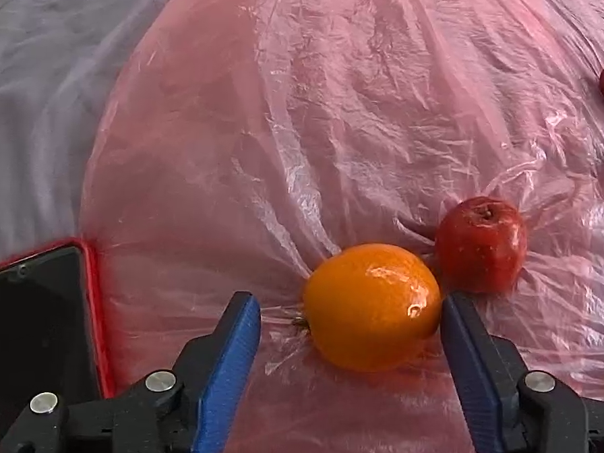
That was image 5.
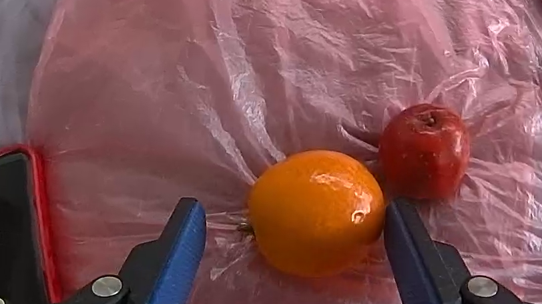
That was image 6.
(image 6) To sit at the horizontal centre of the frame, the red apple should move left.
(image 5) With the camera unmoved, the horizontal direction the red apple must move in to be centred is left.
